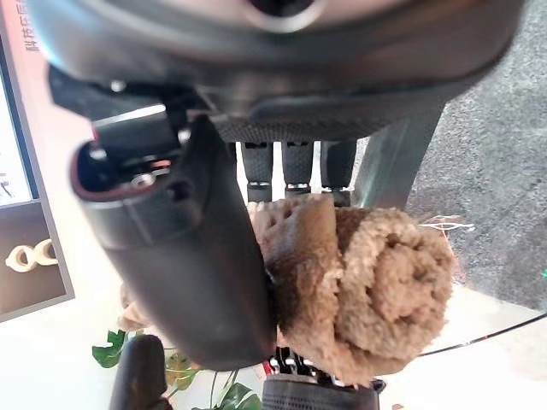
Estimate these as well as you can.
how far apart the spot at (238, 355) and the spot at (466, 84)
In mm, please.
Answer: Approximately 94 millimetres.
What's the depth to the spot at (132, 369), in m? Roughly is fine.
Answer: Approximately 0.13 metres.
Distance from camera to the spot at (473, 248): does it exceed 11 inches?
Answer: Yes.
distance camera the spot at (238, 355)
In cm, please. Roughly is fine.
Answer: Approximately 9 centimetres.
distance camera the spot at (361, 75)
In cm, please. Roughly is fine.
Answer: Approximately 5 centimetres.
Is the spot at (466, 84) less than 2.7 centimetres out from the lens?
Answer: No.
